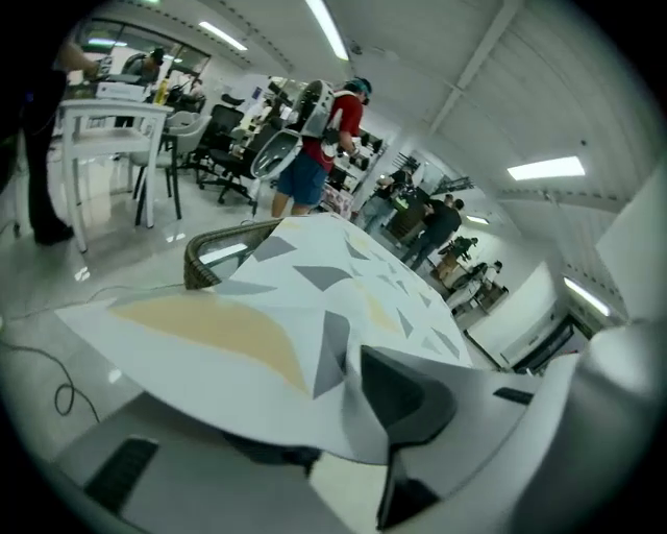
the spot at pixel (x=464, y=248) range from camera - 11.5 feet.
real distance the spot at pixel (x=368, y=227) to the spot at pixel (x=464, y=248) - 9.8 feet.
the spot at pixel (x=368, y=227) rearward offset from the spot at pixel (x=212, y=226) - 4.7 feet.
distance camera to the spot at pixel (x=365, y=149) - 8.3 feet.
